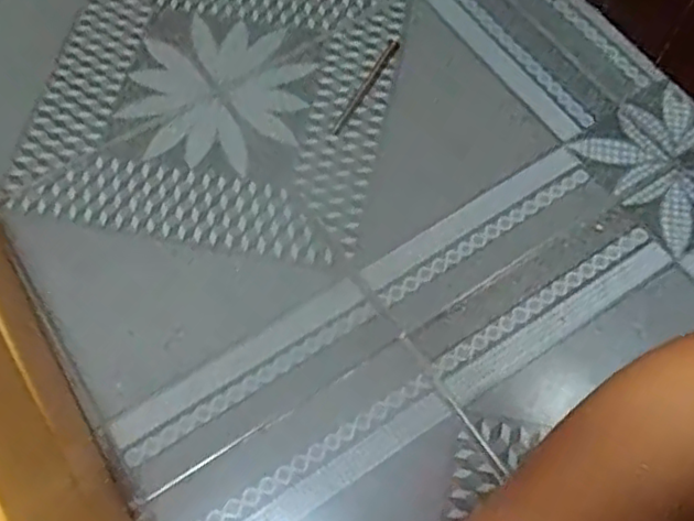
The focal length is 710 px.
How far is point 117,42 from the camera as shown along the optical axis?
70.4cm

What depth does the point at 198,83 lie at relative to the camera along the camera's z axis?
0.68 metres

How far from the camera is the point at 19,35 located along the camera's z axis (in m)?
0.70

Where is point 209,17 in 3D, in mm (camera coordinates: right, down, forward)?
(-138, -244, 718)

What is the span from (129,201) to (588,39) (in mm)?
463

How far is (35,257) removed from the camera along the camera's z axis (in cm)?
60.2

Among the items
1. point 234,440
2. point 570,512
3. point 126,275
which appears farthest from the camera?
point 126,275

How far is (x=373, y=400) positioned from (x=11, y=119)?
0.42m

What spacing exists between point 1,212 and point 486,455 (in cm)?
45.4

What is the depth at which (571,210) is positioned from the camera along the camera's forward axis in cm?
62.7

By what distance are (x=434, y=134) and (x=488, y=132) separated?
0.05 metres

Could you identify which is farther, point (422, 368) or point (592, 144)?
point (592, 144)

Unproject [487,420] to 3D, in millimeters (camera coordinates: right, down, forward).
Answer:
(107, 122, 545)

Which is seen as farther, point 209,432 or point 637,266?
point 637,266

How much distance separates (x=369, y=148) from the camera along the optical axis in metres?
0.65

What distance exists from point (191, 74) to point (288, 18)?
0.372 feet

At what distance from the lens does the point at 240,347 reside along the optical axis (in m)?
0.57

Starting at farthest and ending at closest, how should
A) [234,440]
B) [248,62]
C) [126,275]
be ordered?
[248,62]
[126,275]
[234,440]

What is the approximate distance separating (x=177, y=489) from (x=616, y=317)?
0.37m

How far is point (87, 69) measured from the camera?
68.8cm

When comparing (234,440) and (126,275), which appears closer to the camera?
(234,440)

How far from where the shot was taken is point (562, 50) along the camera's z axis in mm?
693

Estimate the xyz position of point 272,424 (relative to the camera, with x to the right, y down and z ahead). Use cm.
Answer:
(-5.7, 12.6, 54.9)
